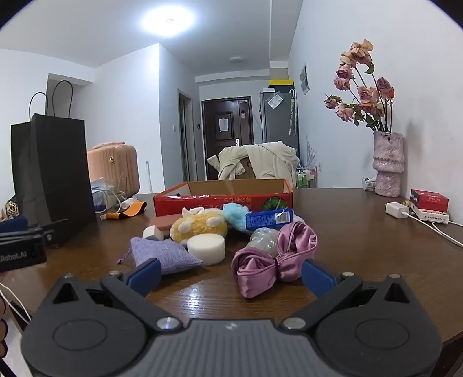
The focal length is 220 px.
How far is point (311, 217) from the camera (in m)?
0.506
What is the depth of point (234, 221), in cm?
39.1
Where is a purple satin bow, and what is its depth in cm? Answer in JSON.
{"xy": [256, 271], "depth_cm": 23.7}
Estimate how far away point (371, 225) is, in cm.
41.9
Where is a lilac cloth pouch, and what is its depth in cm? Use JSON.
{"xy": [172, 255], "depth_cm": 29.3}
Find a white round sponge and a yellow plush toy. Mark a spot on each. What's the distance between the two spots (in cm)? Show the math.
White round sponge: at (208, 248), depth: about 31.8 cm
Yellow plush toy: at (198, 220), depth: about 38.1 cm
Gap across the image: about 4.5 cm
Depth gap = 38.1 - 31.8 = 6.3 cm
Straight-line distance = sqrt(gap across the image^2 + depth gap^2) = sqrt(4.5^2 + 6.3^2) = 7.7 cm
